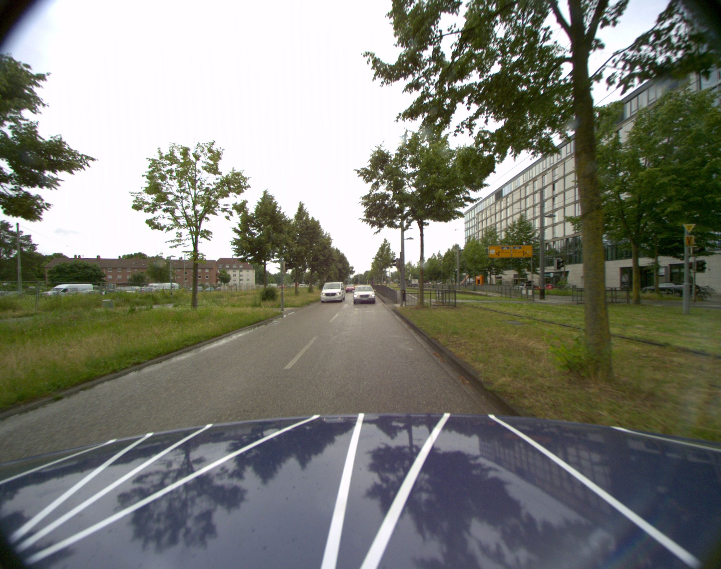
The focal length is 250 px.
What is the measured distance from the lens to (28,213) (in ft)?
19.1

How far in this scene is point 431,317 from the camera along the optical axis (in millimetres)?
10571

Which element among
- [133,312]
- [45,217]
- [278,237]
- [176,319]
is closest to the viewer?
[45,217]

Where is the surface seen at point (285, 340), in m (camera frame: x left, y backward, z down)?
(2.38, -7.92, 1.67)

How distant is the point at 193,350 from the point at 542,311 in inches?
566

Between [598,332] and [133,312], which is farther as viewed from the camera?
[133,312]

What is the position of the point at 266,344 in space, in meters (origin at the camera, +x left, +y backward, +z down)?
(2.82, -7.48, 1.67)

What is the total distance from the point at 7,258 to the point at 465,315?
305ft

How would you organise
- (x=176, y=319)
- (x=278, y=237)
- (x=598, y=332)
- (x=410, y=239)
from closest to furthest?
(x=598, y=332), (x=176, y=319), (x=410, y=239), (x=278, y=237)

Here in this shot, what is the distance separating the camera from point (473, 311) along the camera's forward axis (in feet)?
43.1

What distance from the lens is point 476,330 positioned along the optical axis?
7.66m

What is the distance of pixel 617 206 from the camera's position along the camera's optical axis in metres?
14.3

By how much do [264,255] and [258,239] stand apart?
148cm

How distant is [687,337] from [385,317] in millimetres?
9301

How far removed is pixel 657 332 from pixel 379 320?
8.74 meters

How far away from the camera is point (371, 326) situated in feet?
32.5

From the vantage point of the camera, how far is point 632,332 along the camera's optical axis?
24.0 ft

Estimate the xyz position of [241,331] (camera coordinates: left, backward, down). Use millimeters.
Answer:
(4573, -9604, 1657)

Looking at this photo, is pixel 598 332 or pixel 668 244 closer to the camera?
pixel 598 332

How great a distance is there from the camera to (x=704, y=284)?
29107 millimetres

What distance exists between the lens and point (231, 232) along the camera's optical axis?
22299 millimetres

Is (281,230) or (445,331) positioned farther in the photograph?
(281,230)

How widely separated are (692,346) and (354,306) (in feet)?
49.8
